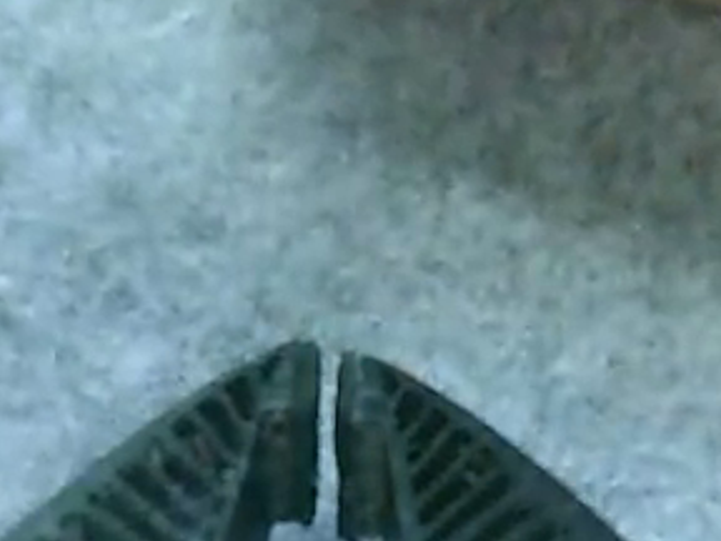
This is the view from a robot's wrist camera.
Q1. Camera-to-surface at 251,159 range in centimeters? Just the number.
A1. 14.1

Q2. Taking depth into account, what's the distance between the surface at 251,159 and the surface at 486,23 in centimeters? Just the number.
A2. 3.4

Q3. The surface at 501,464 and the surface at 276,176: which is further from the camera?
A3. surface at 276,176

